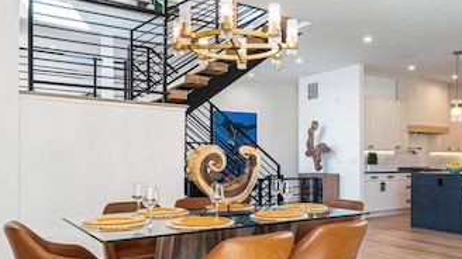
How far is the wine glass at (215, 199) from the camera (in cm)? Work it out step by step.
Edge pixels: (216, 179), (216, 216)
Real size: about 23.3 cm
Size in the image = 216 - 179 = 37 px
Focal length: about 420 px
Distance from the camera = focal length * real size / size in the image = 420 * 23.3 / 37 = 264.5 cm
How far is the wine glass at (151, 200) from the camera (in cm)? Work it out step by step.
Edge pixels: (150, 185), (150, 218)
Real size: about 20.0 cm
Size in the image = 218 - 185 = 33 px
Distance from the camera = focal length * real size / size in the image = 420 * 20.0 / 33 = 254.5 cm
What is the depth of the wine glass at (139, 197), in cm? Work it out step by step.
Edge pixels: (140, 182), (138, 210)
Real size: about 17.3 cm
Size in the image = sqrt((140 - 138)^2 + (210 - 182)^2) = 28 px
Distance from the camera = focal length * real size / size in the image = 420 * 17.3 / 28 = 259.5 cm
